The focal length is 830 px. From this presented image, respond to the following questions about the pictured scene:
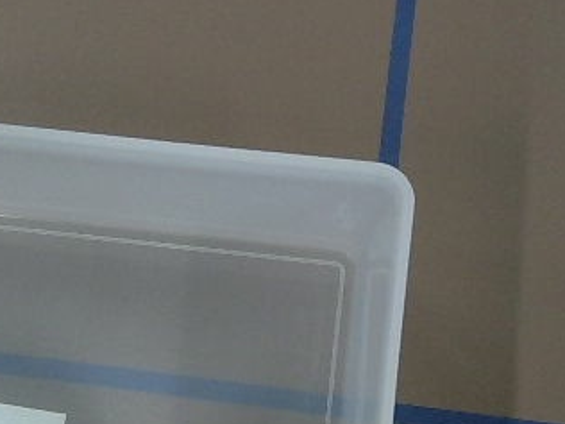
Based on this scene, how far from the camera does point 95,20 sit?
0.433 metres

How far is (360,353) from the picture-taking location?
35.5 cm

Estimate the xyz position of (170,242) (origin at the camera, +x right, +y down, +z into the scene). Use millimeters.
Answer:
(-54, 15, 400)

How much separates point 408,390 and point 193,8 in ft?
0.723

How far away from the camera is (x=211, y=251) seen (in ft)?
1.310

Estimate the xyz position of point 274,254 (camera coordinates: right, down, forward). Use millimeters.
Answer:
(-4, 21, 399)

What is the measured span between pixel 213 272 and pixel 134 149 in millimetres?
103

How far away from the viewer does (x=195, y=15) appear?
43.4 centimetres

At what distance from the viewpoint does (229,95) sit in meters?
0.423

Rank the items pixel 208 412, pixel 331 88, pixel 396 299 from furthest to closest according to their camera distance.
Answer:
1. pixel 331 88
2. pixel 208 412
3. pixel 396 299

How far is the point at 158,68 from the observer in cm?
42.6

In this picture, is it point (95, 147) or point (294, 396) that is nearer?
point (95, 147)

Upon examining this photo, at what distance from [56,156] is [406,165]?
6.86 inches

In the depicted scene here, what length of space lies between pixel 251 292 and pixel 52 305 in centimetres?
9.5

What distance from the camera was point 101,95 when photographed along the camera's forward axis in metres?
0.422

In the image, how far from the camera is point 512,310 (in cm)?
39.4

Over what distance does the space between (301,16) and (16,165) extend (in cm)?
17.1

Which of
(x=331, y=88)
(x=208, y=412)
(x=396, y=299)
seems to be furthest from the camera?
(x=331, y=88)

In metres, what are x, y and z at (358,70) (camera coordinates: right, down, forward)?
(0.038, -0.071, 0.427)

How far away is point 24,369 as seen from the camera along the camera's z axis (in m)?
0.383

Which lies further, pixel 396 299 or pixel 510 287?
pixel 510 287

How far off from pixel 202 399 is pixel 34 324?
0.088 m

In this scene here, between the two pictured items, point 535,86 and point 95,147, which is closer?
point 95,147
